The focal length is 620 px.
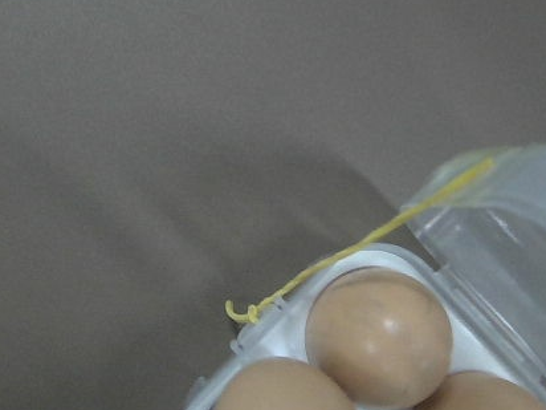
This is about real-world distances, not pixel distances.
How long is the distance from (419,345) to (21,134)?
15.1cm

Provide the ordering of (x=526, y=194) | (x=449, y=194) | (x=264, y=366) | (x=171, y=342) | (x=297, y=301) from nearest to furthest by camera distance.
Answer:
(x=526, y=194) < (x=449, y=194) < (x=264, y=366) < (x=297, y=301) < (x=171, y=342)

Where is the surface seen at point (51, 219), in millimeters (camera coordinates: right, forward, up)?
(-78, 218, -5)

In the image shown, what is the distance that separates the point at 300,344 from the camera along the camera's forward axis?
0.20 m

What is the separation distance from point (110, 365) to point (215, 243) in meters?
0.06

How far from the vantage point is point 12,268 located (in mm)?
215

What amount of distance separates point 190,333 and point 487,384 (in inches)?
3.93

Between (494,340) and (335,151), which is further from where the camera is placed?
(335,151)

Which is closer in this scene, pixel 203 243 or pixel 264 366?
pixel 264 366

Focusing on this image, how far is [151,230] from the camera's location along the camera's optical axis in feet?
0.73

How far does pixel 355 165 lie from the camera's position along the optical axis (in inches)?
9.21

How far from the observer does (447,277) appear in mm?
216

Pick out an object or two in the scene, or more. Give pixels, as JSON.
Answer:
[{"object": "yellow string", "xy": [365, 243]}]

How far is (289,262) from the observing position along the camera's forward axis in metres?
0.23

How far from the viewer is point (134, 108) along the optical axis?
22.4 cm

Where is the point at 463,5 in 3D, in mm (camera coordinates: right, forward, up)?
(77, 245, 81)

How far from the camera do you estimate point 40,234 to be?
0.22m

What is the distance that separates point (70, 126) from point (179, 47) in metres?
0.05
